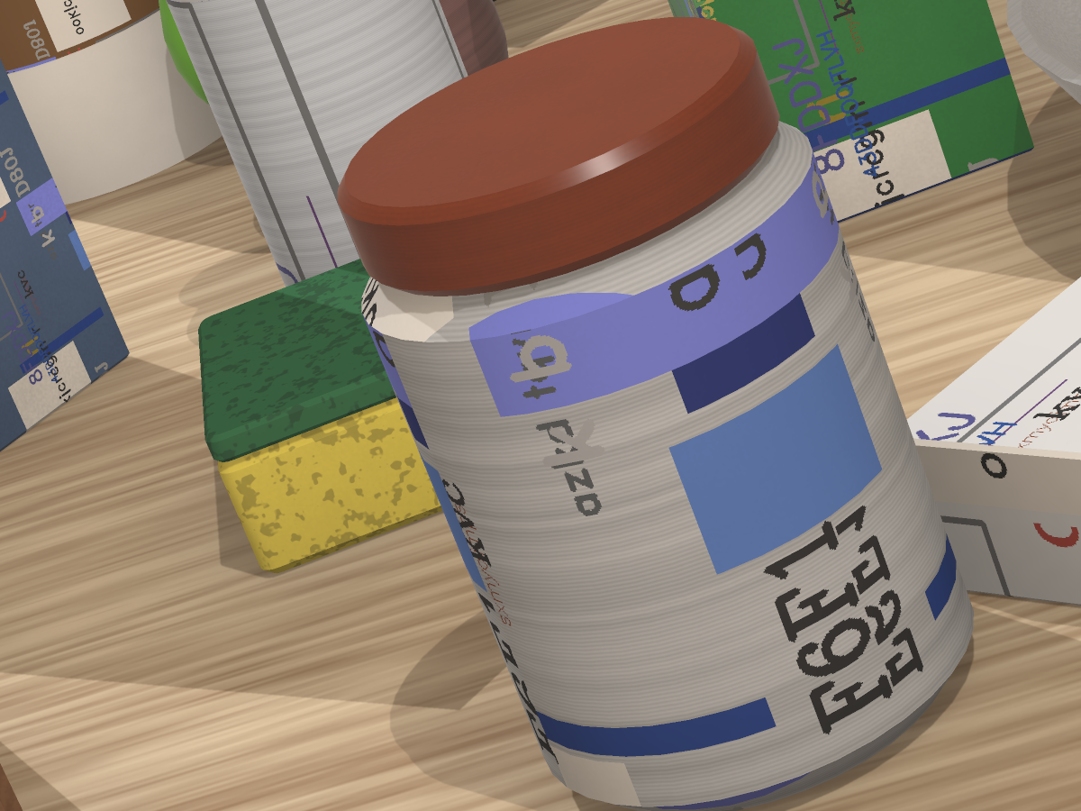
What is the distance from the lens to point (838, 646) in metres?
0.55

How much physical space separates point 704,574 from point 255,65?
0.818 feet

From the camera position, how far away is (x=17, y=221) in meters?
0.83

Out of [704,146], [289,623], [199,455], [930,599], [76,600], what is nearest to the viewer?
[704,146]

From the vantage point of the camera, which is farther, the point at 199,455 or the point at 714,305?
the point at 199,455

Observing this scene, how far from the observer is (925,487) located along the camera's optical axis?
565mm

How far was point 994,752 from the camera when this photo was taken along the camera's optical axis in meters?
0.55

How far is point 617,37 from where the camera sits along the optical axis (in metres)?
0.57

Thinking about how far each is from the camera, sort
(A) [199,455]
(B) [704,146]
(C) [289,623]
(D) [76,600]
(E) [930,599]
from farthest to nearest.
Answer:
(A) [199,455]
(D) [76,600]
(C) [289,623]
(E) [930,599]
(B) [704,146]

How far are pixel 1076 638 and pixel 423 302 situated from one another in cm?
12.1

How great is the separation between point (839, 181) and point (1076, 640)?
0.21 metres

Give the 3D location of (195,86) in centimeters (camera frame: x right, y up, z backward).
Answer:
(-9.1, 8.4, -95.3)

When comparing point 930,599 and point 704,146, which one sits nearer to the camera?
point 704,146

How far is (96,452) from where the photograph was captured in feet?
2.64

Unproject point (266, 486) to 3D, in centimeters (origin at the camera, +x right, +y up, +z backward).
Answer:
(-5.3, -1.6, -69.8)

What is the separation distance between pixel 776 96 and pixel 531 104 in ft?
0.70

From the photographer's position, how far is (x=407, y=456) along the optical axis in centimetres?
69.9

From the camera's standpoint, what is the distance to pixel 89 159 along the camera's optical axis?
980mm

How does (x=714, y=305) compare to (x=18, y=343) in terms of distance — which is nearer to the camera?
(x=714, y=305)

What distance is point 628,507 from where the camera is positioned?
533mm

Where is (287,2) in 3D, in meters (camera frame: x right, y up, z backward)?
(-0.052, 0.083, -0.744)

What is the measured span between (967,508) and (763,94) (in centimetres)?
8.8
